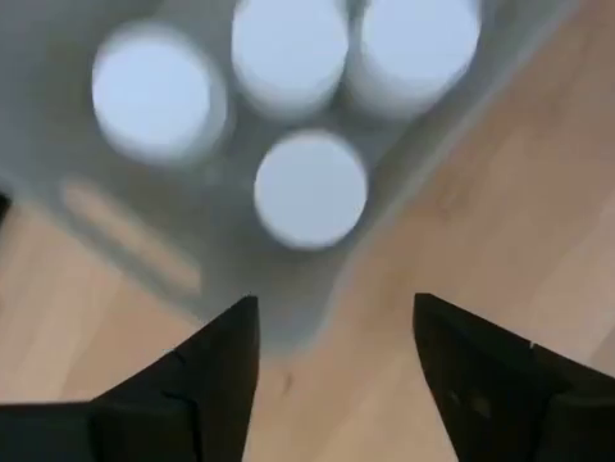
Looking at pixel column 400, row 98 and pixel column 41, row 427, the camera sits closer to pixel column 41, row 427.
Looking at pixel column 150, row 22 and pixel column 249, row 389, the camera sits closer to pixel column 249, row 389.
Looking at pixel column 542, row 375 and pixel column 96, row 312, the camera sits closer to pixel column 542, row 375.
